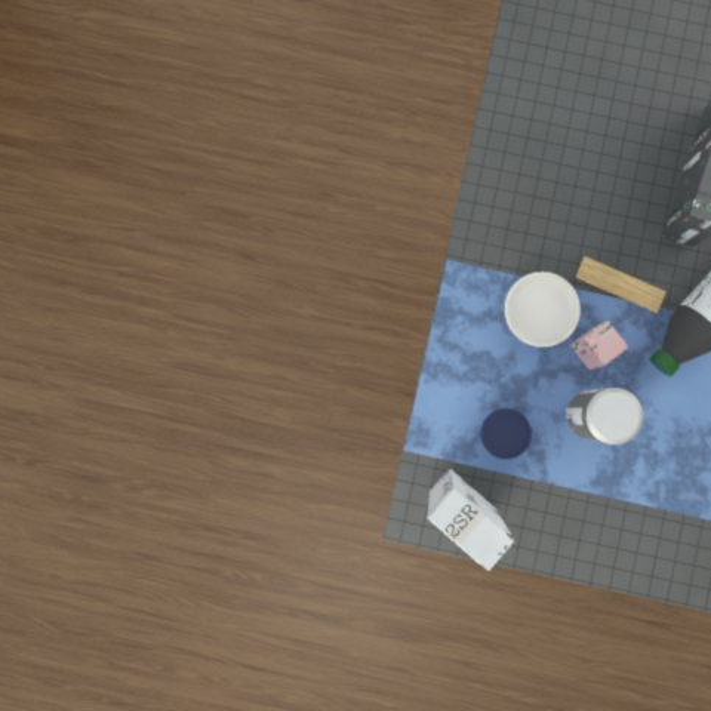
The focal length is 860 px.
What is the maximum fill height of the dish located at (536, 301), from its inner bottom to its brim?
approx. 1.3cm
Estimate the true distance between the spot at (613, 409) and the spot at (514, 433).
approx. 15.7cm
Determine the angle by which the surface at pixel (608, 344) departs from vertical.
approx. 90 degrees
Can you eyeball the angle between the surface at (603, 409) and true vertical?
approx. 90 degrees
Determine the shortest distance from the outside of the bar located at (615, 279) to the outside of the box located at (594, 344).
approx. 4.4cm
